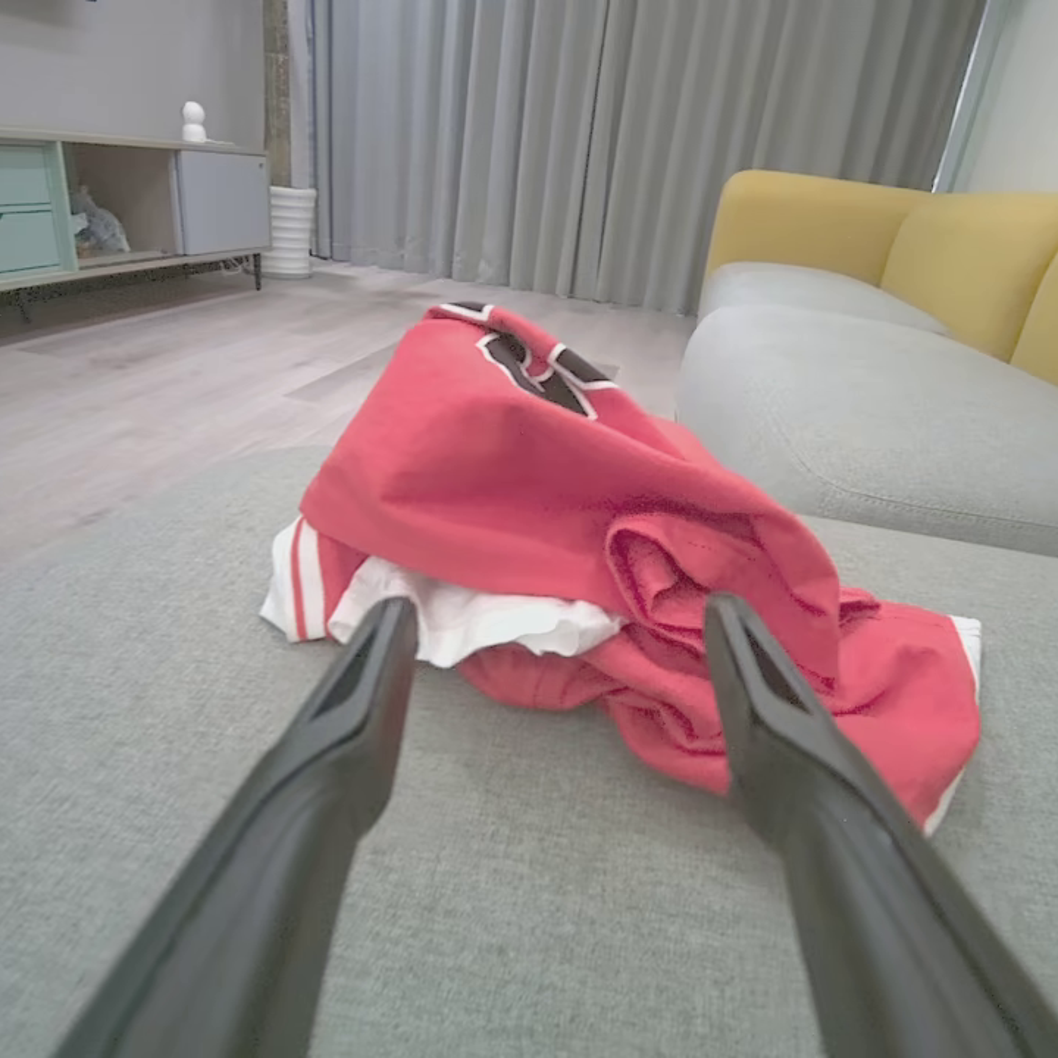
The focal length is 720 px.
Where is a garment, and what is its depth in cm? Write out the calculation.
Location: (570, 515)
Opposite edges: (332, 451), (979, 686)
Size in the image = sqrt((979 - 332)^2 + (686 - 451)^2) = 688 px
Real size: about 24.0 cm
Distance from the camera = focal length * real size / size in the image = 720 * 24.0 / 688 = 25.1 cm
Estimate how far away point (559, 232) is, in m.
3.445
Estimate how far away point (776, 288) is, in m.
1.933
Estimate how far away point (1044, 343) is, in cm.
137.1
